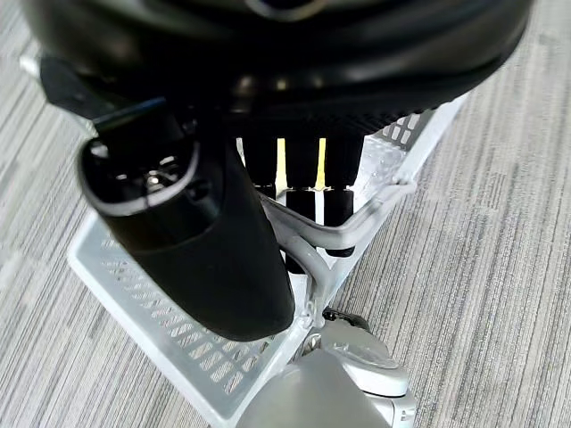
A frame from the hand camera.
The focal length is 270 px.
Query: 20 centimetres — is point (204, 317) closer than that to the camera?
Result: yes
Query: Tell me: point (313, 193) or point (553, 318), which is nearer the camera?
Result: point (313, 193)
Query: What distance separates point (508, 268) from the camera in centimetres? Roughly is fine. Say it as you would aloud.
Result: fifty-six centimetres
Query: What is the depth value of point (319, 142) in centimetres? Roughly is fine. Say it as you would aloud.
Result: thirteen centimetres
